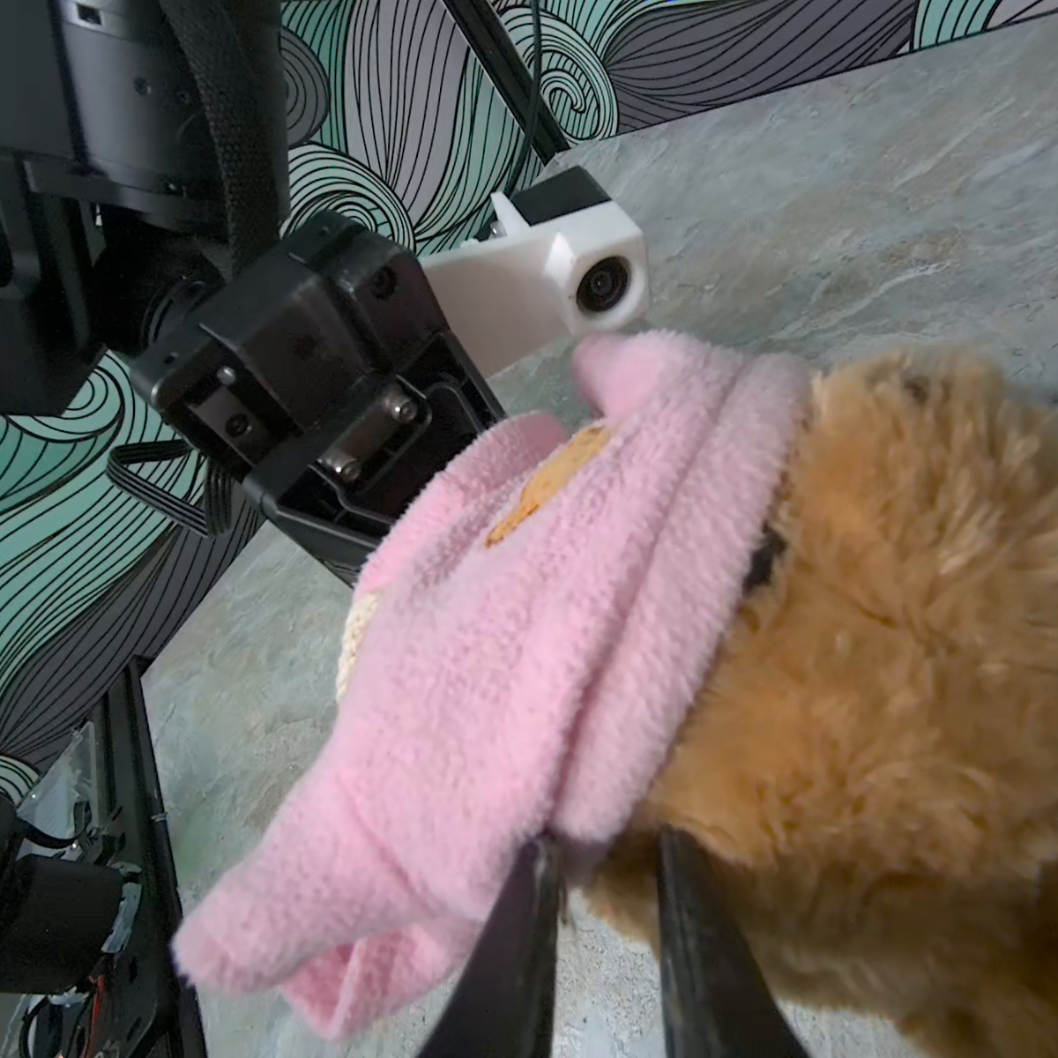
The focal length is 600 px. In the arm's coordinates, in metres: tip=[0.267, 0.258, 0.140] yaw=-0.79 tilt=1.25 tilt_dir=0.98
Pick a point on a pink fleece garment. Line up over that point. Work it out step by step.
Pink fleece garment: at (538, 648)
Spot straight below the gripper: (599, 860)
Error right in the image ≈ 0.006 m, ignoring height (the point only appears left of the landing spot because of the viewpoint)
Error up in the image ≈ 0.020 m
Image right, in the arm's axes = (cos(yaw), sin(yaw)) = (cos(-0.79), sin(-0.79)) = (0.704, -0.710)
Image up, in the arm's axes = (-sin(yaw), cos(yaw)) = (0.710, 0.704)
Move = error right × image right + error up × image up = 0.006 × (0.704, -0.710) + 0.020 × (0.710, 0.704) = (0.018, 0.010) m
Target = tip + move = (0.267, 0.258) + (0.018, 0.010) = (0.285, 0.268) m
Distance to move = √(0.018² + 0.010²) = 0.021 m
Lined up to begin with (within 0.02 m)? 0.021 ≥ 0.02, so no
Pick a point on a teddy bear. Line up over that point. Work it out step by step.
Teddy bear: at (796, 619)
Spot straight below the gripper: (599, 860)
Error right in the image ≈ 0.039 m
Error up in the image ≈ 0.024 m
Image right, in the arm's axes = (cos(yaw), sin(yaw)) = (cos(-0.79), sin(-0.79)) = (0.704, -0.710)
Image up, in the arm's axes = (-sin(yaw), cos(yaw)) = (0.710, 0.704)
Move = error right × image right + error up × image up = 0.039 × (0.704, -0.710) + 0.024 × (0.710, 0.704) = (0.044, -0.011) m
Target = tip + move = (0.267, 0.258) + (0.044, -0.011) = (0.311, 0.247) m
Distance to move = √(0.044² + (-0.011)²) = 0.045 m
Lined up to begin with (within 0.02 m)? 0.045 ≥ 0.02, so no
